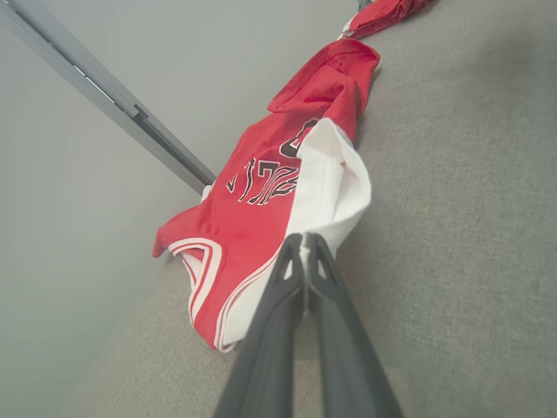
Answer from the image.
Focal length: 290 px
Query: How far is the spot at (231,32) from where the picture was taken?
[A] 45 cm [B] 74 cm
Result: [B]
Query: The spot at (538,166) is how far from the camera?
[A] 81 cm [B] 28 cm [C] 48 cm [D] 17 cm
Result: [D]
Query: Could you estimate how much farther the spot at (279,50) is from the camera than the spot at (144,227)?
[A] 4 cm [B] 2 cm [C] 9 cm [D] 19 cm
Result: [D]
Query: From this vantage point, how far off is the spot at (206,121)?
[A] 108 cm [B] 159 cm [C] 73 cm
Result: [C]
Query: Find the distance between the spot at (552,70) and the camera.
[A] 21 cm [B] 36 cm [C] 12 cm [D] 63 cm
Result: [A]
